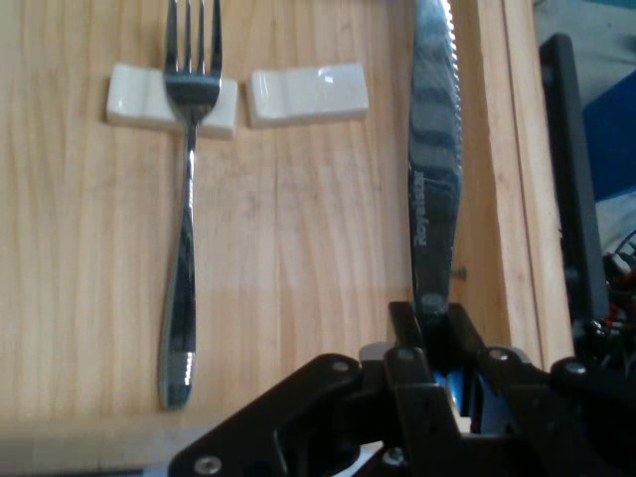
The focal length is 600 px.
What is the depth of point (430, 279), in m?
0.17
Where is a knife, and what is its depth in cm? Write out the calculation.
Pixel: (434, 179)
Edge pixels: (408, 174), (461, 174)
Size in pixels = 461 − 408 = 53 px
Actual size ≈ 1.4 cm
Depth = focal length × actual size ÷ size in pixels = 600 × 1.4 ÷ 53 = 15.8 cm
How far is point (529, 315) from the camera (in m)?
0.31
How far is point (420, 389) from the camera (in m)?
0.12
